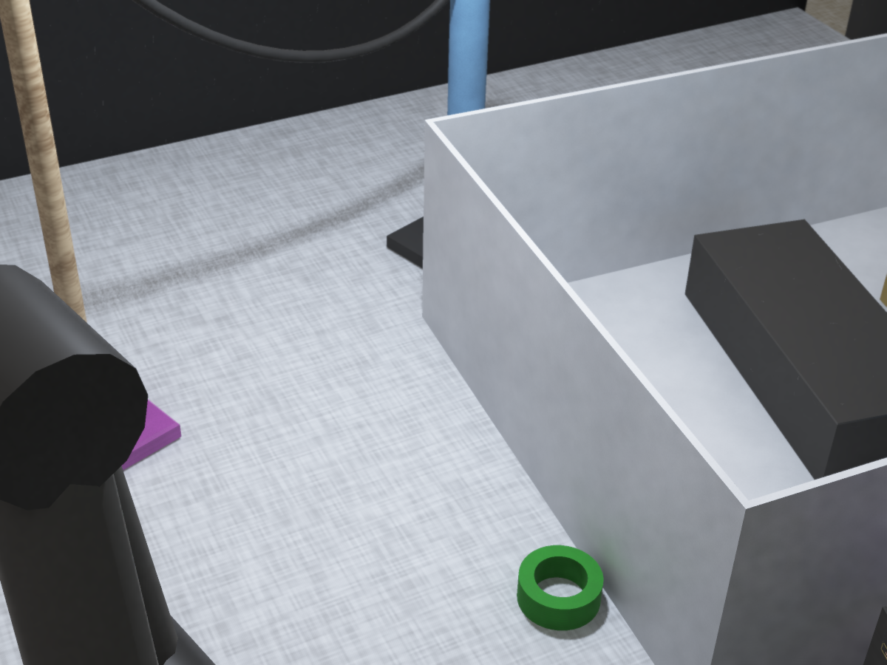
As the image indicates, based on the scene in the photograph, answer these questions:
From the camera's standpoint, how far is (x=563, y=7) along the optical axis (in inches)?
52.71

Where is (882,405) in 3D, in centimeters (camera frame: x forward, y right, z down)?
(86.3, 28.3, 4.7)

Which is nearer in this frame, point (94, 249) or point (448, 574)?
point (448, 574)

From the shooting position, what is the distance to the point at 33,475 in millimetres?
468

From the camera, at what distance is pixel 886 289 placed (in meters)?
1.037

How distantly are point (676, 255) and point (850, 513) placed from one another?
44.6 centimetres

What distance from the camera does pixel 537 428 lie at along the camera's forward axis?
0.857 meters

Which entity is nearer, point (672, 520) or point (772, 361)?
point (672, 520)

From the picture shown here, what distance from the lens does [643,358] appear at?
0.986 meters

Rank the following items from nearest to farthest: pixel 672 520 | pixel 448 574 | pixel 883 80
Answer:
1. pixel 672 520
2. pixel 448 574
3. pixel 883 80

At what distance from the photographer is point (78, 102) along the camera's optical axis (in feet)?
3.804

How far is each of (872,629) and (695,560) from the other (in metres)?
0.134

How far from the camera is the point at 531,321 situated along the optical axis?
0.825 m

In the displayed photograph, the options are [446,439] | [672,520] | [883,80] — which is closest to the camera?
[672,520]

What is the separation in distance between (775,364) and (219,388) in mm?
389

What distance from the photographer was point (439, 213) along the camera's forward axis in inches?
36.88

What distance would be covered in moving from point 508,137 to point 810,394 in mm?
274

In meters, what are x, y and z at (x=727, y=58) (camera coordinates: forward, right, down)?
(1.384, 0.293, -0.283)

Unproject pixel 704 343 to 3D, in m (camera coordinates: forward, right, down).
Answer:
(1.002, 0.195, 0.009)

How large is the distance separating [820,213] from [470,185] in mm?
396

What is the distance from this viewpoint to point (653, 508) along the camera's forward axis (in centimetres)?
72.6

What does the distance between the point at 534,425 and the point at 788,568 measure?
8.83 inches
